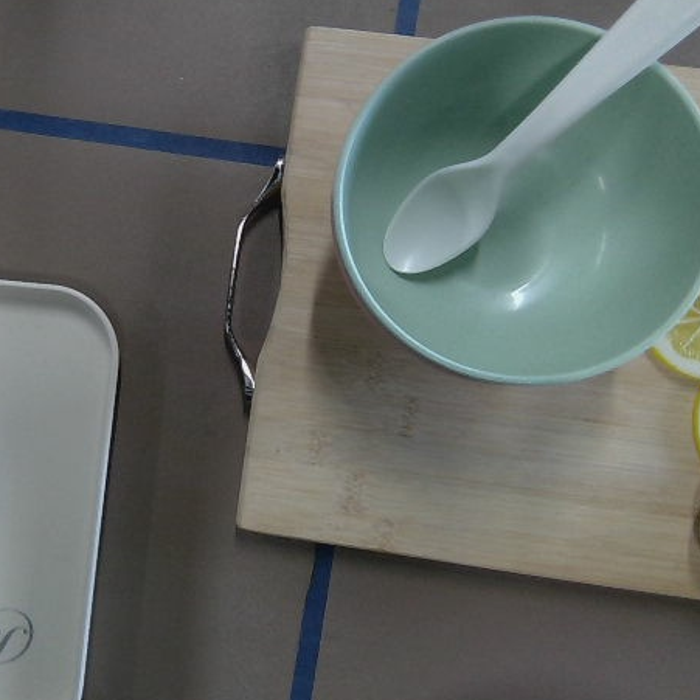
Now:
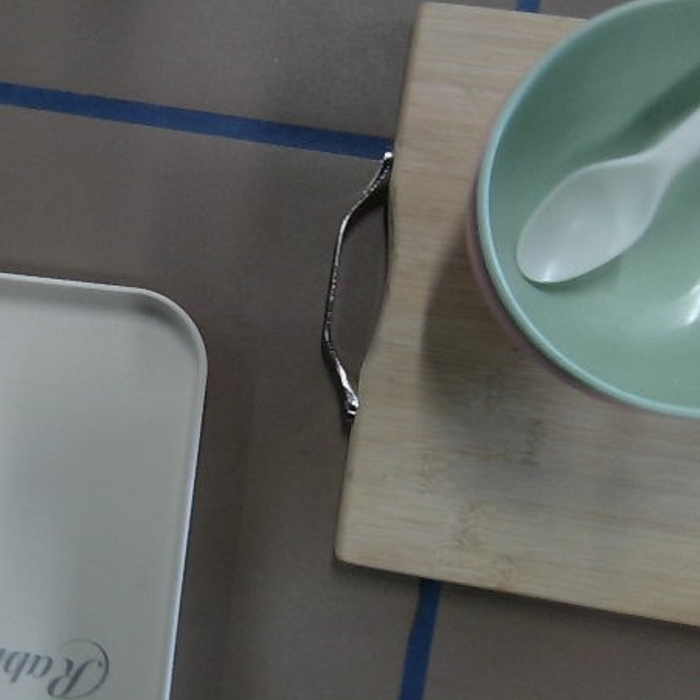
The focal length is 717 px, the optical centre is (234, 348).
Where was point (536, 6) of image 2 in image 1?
[412, 30]
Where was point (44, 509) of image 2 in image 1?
out of view
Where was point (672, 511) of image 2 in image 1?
[534, 476]
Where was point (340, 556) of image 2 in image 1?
[240, 524]
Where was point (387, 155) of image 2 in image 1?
[278, 163]
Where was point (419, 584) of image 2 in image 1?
[315, 548]
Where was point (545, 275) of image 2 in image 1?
[405, 266]
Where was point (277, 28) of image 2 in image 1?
[181, 50]
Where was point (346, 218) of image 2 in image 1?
[244, 219]
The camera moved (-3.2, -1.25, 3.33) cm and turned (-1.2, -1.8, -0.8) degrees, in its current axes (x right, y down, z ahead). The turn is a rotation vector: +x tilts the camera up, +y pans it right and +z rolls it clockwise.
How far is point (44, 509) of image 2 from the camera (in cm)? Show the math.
Match in image 1: out of view, so can't triangulate
Depth ≈ 32.1 cm
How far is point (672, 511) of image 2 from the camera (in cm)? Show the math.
Match in image 1: (534, 476)
Lens distortion: small
Corrected for the turn = (534, 476) rotated by (1.2, 1.8, 0.8) degrees = (558, 467)
Parallax in x = 558 − 672 = -114 px
Pixels from centre = 558 − 234 = 324 px
Depth = (focal length × move right − pixels from centre × move ahead) / parallax = (717 × (-3.2) − 324 × 3.33) / (-114) = (-2294.4 − 1078.92) / (-114) = -3373.32 / (-114) = 29.6 cm
